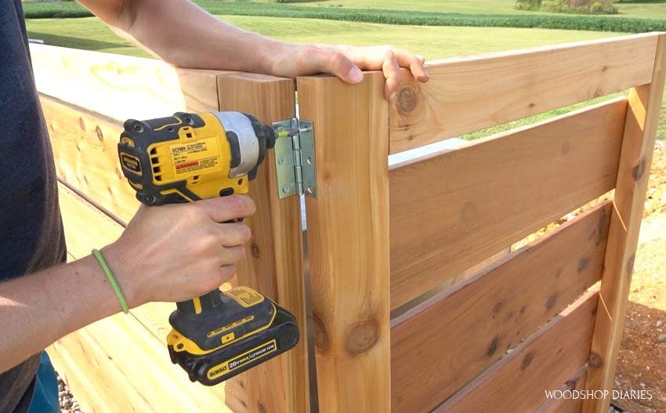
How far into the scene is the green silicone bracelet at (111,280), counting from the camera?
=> 0.642 m
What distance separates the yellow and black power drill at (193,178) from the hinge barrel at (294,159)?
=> 0.108 m
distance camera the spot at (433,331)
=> 0.909 m
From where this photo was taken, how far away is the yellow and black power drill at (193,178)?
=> 0.642 m
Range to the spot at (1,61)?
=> 0.712 m
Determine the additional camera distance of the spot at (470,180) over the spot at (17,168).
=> 0.159 m
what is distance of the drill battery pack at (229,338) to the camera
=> 0.687 m
